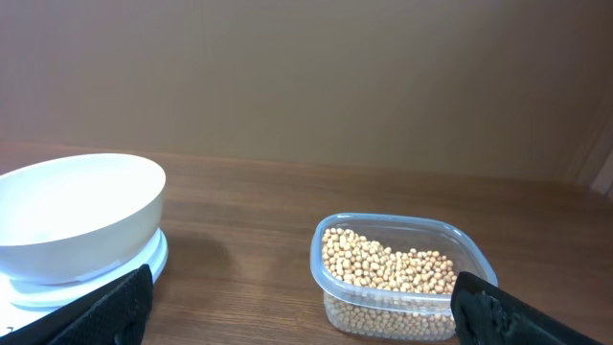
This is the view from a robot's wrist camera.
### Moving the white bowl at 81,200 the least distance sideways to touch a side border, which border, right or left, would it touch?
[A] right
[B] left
B

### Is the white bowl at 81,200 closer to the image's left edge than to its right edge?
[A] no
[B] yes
B

